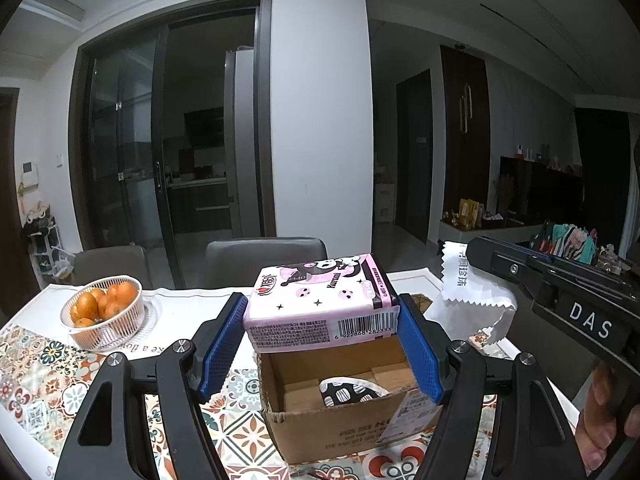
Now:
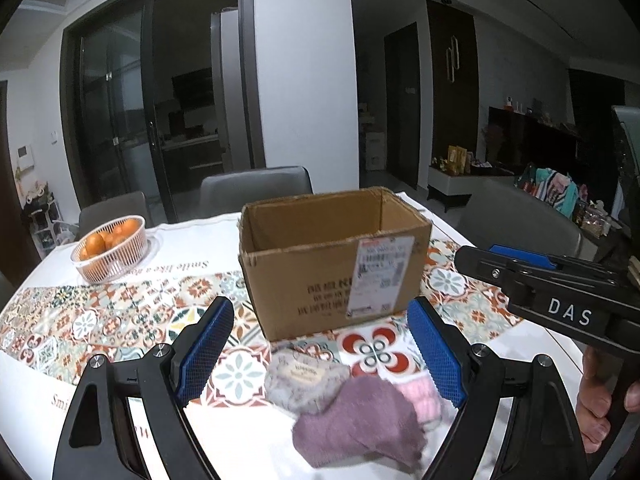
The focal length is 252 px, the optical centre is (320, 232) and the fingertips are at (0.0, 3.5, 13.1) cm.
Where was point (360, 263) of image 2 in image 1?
[402, 407]
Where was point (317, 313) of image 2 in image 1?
[346, 446]
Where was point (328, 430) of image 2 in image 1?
out of view
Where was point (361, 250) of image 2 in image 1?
[406, 398]
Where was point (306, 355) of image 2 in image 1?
out of view
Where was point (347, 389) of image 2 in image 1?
out of view
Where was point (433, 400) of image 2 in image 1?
out of view
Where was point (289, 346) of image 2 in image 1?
[310, 471]
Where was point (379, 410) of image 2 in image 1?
out of view
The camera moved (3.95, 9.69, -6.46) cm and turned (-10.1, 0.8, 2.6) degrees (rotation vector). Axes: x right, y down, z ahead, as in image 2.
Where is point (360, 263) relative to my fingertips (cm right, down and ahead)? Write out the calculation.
Match in image 1: (402, 407)
Lens distortion: too large to triangulate
Depth by eye ≈ 29.0 cm
Right of the camera = (x - centre x) × depth / focal length = (360 - 320) × 29.0 / 252 = 4.6 cm
Down from the camera = (y - centre y) × depth / focal length = (263 - 232) × 29.0 / 252 = 3.6 cm
From the fingertips = (right, down, depth) - fingertips = (4.6, 3.6, 29.0) - (0.0, 3.5, 13.1) = (4.6, 0.1, 15.9) cm
Between the fingers? no
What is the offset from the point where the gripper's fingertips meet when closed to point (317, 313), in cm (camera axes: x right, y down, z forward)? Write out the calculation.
Match in image 1: (346, 446)
Lens distortion: too large to triangulate
Depth by eye ≈ 31.5 cm
Right of the camera ≈ -0.4 cm
Down from the camera ≈ 10.5 cm
From the fingertips = (right, down, depth) - fingertips = (-0.4, 10.5, 31.5) - (0.0, 3.5, 13.1) = (-0.4, 7.0, 18.4) cm
Between the fingers? no
